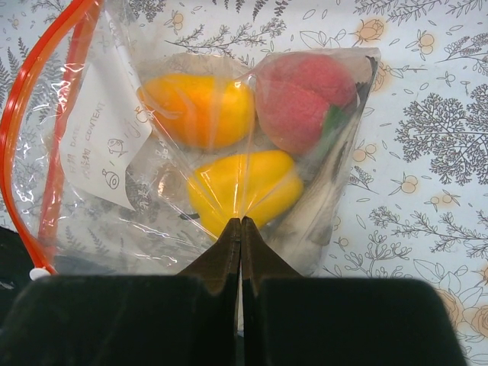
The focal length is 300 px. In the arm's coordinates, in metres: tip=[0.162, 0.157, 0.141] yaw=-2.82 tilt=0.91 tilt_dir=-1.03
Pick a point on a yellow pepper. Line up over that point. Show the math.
Yellow pepper: at (242, 183)
Spot straight below the gripper: (268, 213)
Offset right in the picture ≈ -0.017 m
Offset up in the picture ≈ 0.022 m
Picture right, in the arm's axes = (cos(yaw), sin(yaw)) = (cos(-2.82), sin(-2.82)) = (-0.949, -0.316)
Picture up, in the arm's axes = (-sin(yaw), cos(yaw)) = (0.316, -0.949)
Move = offset right · picture right + offset up · picture up = -0.017 · (-0.949, -0.316) + 0.022 · (0.316, -0.949) = (0.023, -0.016) m
Target = tip + move = (0.162, 0.157) + (0.023, -0.016) = (0.185, 0.141) m
Length of the move = √(0.023² + (-0.016)²) = 0.028 m
Lined up to begin with (within 0.02 m)? 0.028 ≥ 0.02, so no
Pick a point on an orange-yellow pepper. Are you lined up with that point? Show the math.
Orange-yellow pepper: at (200, 110)
Spot straight below the gripper: (268, 213)
Offset right in the picture ≈ -0.054 m
Offset up in the picture ≈ 0.078 m
Picture right, in the arm's axes = (cos(yaw), sin(yaw)) = (cos(-2.82), sin(-2.82)) = (-0.949, -0.316)
Picture up, in the arm's axes = (-sin(yaw), cos(yaw)) = (0.316, -0.949)
Move = offset right · picture right + offset up · picture up = -0.054 · (-0.949, -0.316) + 0.078 · (0.316, -0.949) = (0.076, -0.057) m
Target = tip + move = (0.162, 0.157) + (0.076, -0.057) = (0.238, 0.100) m
Length of the move = √(0.076² + (-0.057)²) = 0.095 m
Lined up (within 0.02 m)? 0.095 ≥ 0.02, so no
